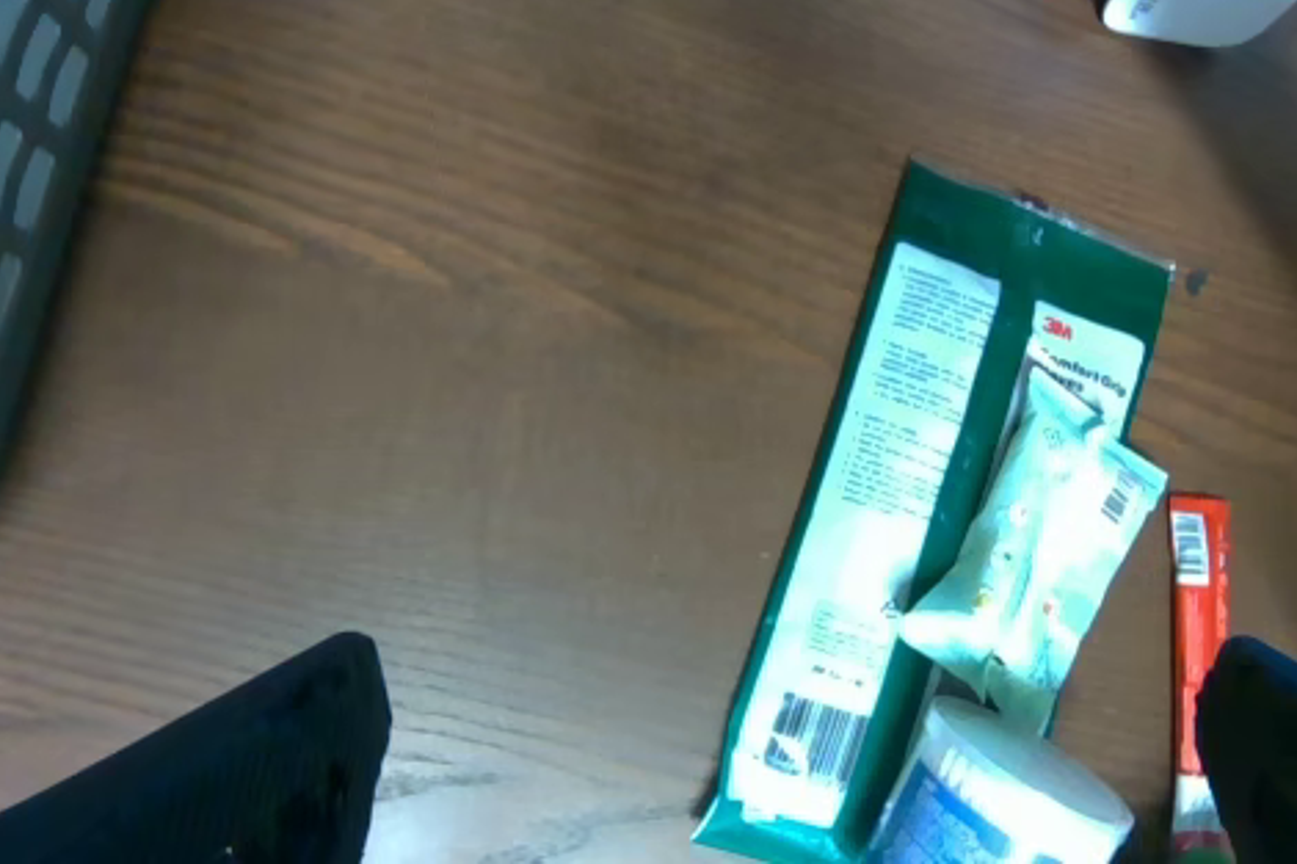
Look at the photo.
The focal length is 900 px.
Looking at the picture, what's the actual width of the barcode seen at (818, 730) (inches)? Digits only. 1.4
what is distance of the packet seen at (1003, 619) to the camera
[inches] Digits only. 13.9
